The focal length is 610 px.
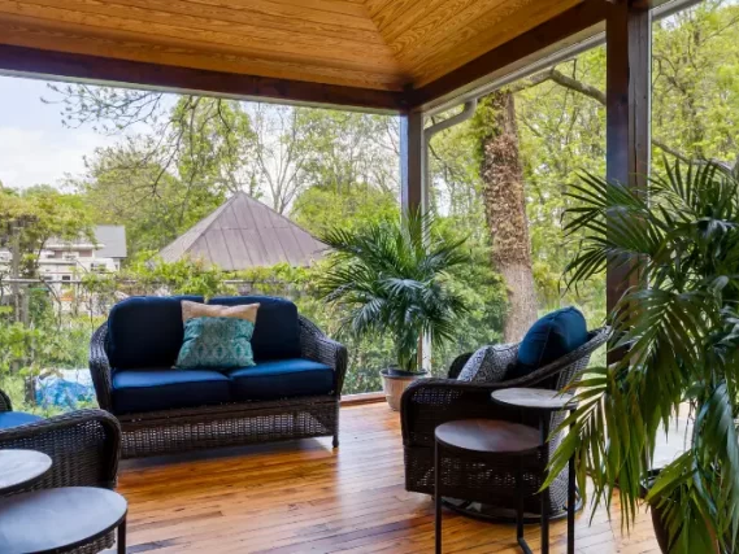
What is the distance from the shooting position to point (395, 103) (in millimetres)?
5149

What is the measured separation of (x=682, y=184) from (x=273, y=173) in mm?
4355

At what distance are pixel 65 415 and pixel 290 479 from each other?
1.47m

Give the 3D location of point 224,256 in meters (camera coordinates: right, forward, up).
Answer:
(-1.21, 5.01, 0.17)

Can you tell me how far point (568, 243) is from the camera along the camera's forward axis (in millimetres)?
5157

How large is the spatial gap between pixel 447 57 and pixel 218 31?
1.64 m

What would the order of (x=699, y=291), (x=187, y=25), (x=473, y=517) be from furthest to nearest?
(x=187, y=25)
(x=473, y=517)
(x=699, y=291)

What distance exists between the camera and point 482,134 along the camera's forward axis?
595 centimetres

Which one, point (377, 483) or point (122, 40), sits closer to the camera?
point (377, 483)

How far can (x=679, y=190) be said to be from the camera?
206 centimetres

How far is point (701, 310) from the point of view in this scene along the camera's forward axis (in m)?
1.68

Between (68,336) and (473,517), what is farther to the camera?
(68,336)

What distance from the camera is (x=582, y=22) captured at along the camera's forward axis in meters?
3.39

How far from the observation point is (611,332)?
2.08 m

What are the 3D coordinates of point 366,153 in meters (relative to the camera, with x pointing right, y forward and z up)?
(-0.04, 6.41, 1.29)

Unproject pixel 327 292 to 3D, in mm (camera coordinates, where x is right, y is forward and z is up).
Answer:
(-326, 4685, -120)

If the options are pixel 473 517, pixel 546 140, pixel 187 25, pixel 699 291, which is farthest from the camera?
pixel 546 140

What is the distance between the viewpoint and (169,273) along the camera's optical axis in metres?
4.82

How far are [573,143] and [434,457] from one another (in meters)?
3.70

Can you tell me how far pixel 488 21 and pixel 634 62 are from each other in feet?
3.54

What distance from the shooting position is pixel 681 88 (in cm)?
339

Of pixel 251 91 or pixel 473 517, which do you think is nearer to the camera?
pixel 473 517

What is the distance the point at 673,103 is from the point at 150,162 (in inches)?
160
